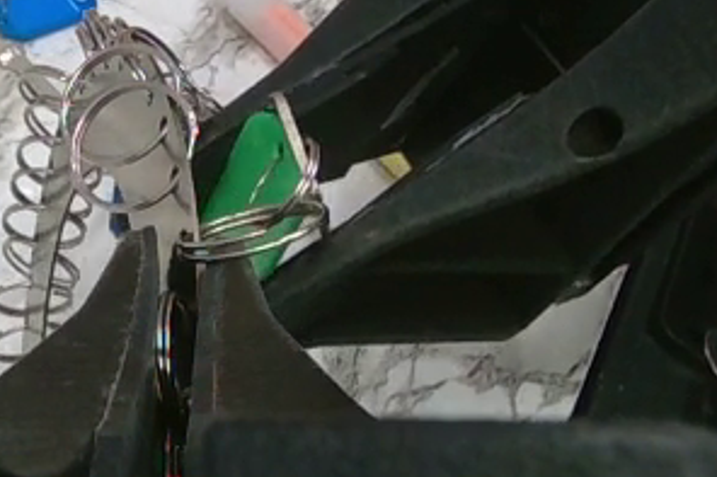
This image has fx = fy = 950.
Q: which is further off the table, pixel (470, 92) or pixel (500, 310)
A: pixel (470, 92)
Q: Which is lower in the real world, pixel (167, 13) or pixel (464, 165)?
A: pixel (167, 13)
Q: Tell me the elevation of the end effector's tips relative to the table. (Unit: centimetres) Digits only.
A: 16
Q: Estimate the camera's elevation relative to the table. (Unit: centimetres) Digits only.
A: 28
